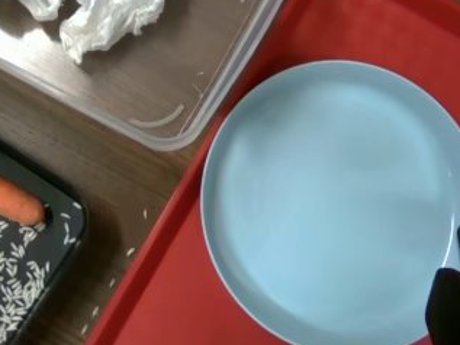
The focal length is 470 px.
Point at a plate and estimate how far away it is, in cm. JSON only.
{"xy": [343, 183], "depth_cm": 31.9}
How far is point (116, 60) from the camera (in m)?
0.33
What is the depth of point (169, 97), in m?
0.33
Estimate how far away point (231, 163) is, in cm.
31.0
